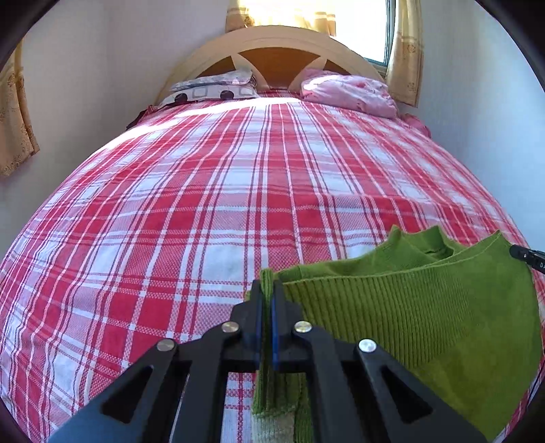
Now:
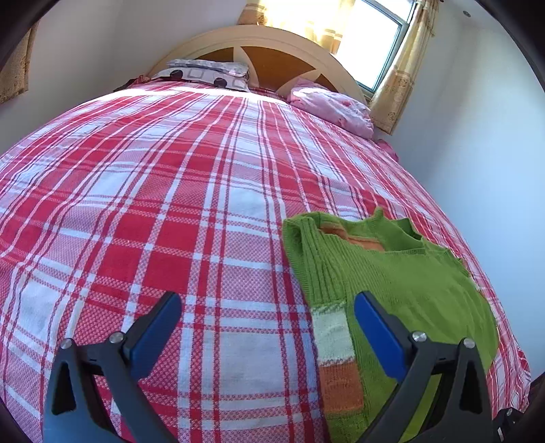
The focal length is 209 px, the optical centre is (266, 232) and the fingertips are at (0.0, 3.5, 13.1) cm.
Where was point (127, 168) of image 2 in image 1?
[118, 239]
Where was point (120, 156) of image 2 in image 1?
[113, 224]
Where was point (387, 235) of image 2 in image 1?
[405, 265]
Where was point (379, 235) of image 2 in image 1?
[394, 266]
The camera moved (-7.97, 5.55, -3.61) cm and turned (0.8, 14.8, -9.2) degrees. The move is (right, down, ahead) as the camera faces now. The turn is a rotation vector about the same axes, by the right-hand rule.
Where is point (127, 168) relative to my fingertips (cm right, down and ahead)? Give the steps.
Same point in image 1: (118, 239)
Lens distortion: too large to triangulate
Depth by eye ≈ 20.9 cm
Right of the camera ≈ -17.3 cm
Down from the camera ≈ -8.0 cm
From the fingertips = (right, down, depth) - fingertips = (-17.3, -8.0, 20.9) - (0.0, 3.5, 13.1) = (-17.3, -11.5, 7.8) cm
Is that point where the fingertips would close? no
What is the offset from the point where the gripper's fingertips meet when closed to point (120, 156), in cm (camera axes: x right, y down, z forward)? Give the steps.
Same point in image 1: (113, 224)
Lens distortion: too large to triangulate
Depth by eye ≈ 22.3 cm
Right of the camera ≈ -20.2 cm
Down from the camera ≈ -10.6 cm
From the fingertips = (right, down, depth) - fingertips = (-20.2, -10.6, 22.3) - (0.0, 3.5, 13.1) = (-20.2, -14.1, 9.2) cm
Is that point where the fingertips would close? no
